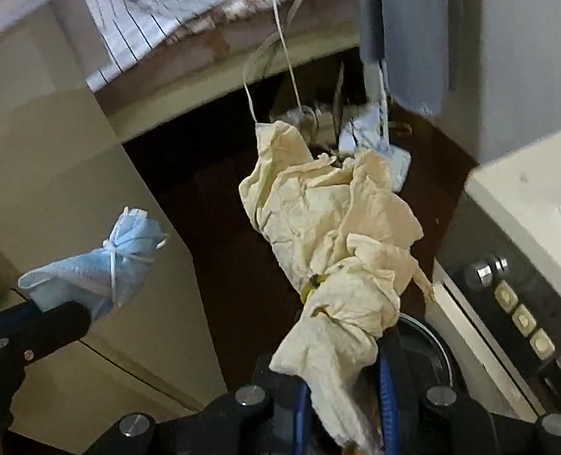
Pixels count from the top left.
### Which has the lower depth value, the spot at pixel (313, 270) or the spot at pixel (434, 185)?
The spot at pixel (313, 270), I think.

### Distance of the spot at pixel (30, 288) from the lens, in m? Round it.
Roughly 0.14 meters.

### Distance of the spot at pixel (506, 171) from the lens, in m? Round it.
0.35 meters from the camera.

### Where along the depth axis is the spot at pixel (176, 47), counting from the camera, in m? Round it.
0.84 meters, roughly.

### Work out how far the spot at pixel (108, 77) is from the camera's viewpoint. Report lengths in m. Round it.
Around 0.81 meters.

